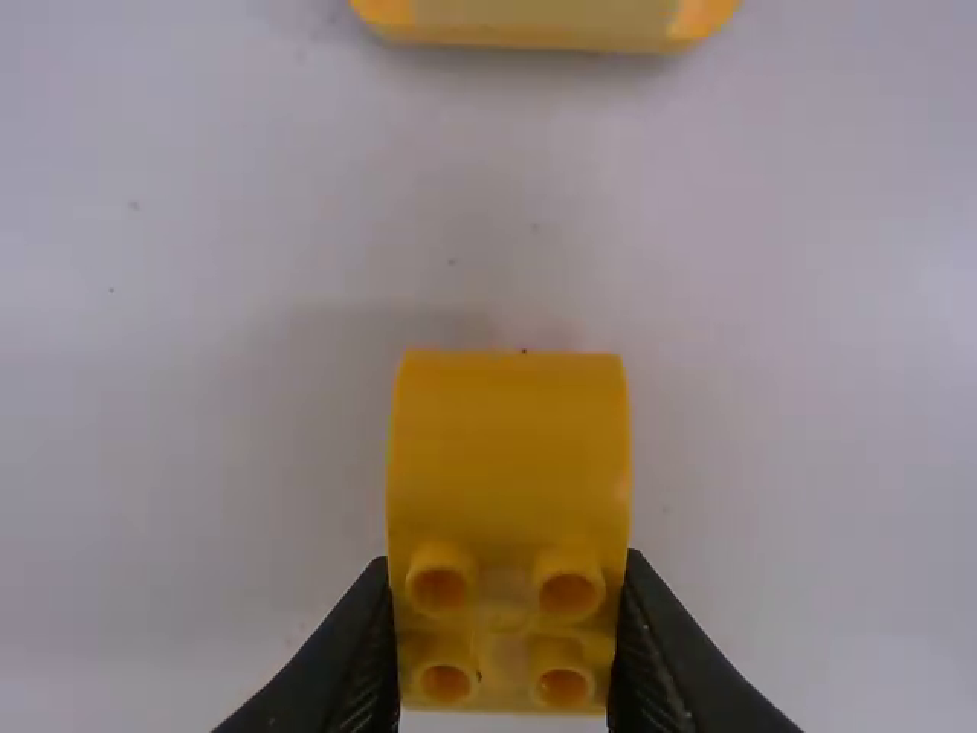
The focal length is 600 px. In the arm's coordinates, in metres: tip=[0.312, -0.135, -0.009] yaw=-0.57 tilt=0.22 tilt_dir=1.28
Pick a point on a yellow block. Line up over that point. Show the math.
Yellow block: at (509, 443)
Where the gripper would land: (504, 588)
Offset right in the image ~ 0.001 m
Offset up in the image ~ 0.028 m
Image right, in the arm's axes = (cos(yaw), sin(yaw)) = (cos(-0.57), sin(-0.57)) = (0.842, -0.540)
Image up, in the arm's axes = (-sin(yaw), cos(yaw)) = (0.540, 0.842)
Move = offset right * image right + offset up * image up = 0.001 * (0.842, -0.540) + 0.028 * (0.540, 0.842) = (0.016, 0.023) m
New position = tip + move = (0.312, -0.135) + (0.016, 0.023) = (0.328, -0.112) m
Distance to move = sqrt(0.016**2 + 0.023**2) = 0.028 m
Lined up to begin with (within 0.02 m)? 0.028 >= 0.02, so no
